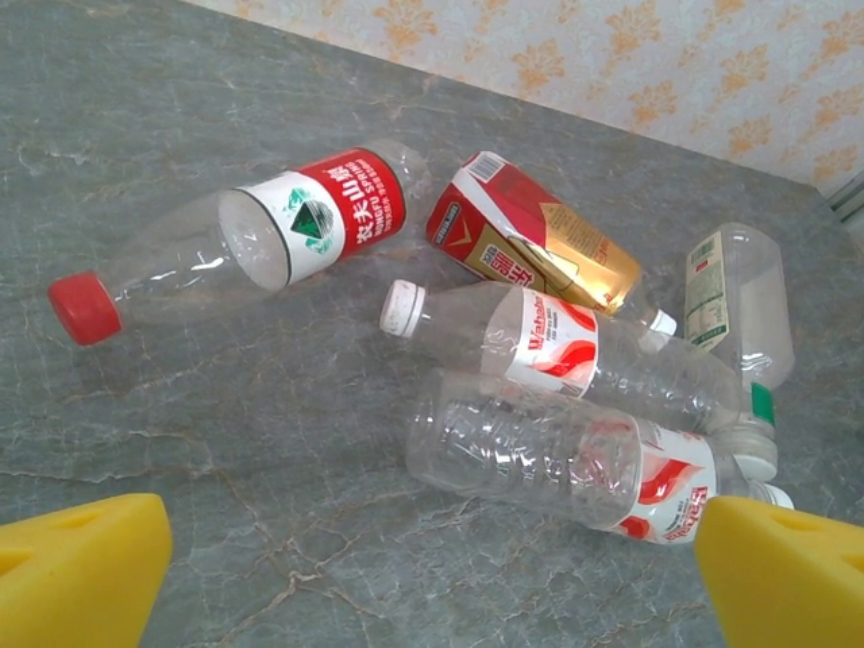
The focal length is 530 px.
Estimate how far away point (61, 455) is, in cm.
23.7
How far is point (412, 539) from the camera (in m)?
0.27
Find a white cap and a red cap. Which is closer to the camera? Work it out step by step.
White cap: at (402, 304), depth: about 29.6 cm
Red cap: at (85, 309), depth: about 23.1 cm
Depths: 23.1 < 29.6
Closer: red cap
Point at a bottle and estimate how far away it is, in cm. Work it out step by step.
Location: (238, 243)
Edge pixels: (61, 321), (425, 165)
Apparent size = sqrt((425 - 61)^2 + (321 - 165)^2) = 396 px
Real size: about 22.1 cm
Distance from the camera = focal length * real size / apparent size = 530 * 22.1 / 396 = 29.6 cm
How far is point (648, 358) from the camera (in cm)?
31.6
